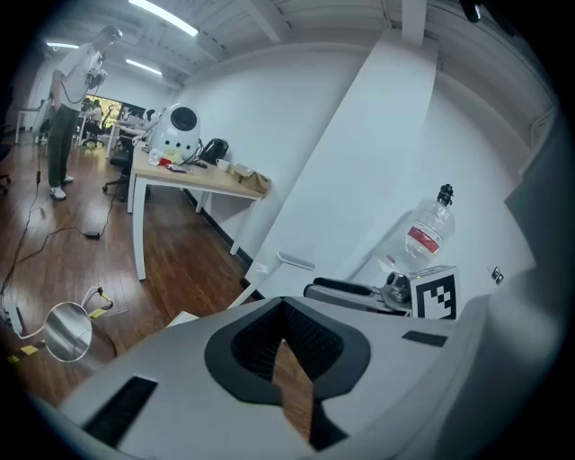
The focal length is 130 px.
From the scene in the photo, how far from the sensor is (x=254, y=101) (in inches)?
49.55

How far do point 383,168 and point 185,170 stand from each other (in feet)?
3.61

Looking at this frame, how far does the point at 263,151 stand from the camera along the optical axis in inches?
48.18

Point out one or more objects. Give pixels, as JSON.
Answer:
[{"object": "trash can", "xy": [67, 331]}]

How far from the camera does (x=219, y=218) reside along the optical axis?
1581 millimetres

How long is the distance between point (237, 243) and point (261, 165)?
2.708ft

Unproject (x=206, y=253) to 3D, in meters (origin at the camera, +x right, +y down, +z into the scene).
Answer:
(-0.749, 0.276, 1.208)

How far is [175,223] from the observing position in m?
1.30

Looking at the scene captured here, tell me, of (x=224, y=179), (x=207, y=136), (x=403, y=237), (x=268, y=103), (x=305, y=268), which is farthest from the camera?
(x=207, y=136)

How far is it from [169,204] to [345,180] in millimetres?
2058

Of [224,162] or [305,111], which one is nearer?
[305,111]

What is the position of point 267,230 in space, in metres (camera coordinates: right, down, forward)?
(-0.146, 0.045, 1.262)

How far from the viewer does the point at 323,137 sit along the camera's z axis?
748mm

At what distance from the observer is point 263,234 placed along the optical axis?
128.4cm

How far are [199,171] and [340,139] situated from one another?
94.4 centimetres

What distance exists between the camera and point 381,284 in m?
0.58

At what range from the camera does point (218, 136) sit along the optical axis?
156.1 cm

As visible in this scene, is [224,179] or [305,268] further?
[224,179]
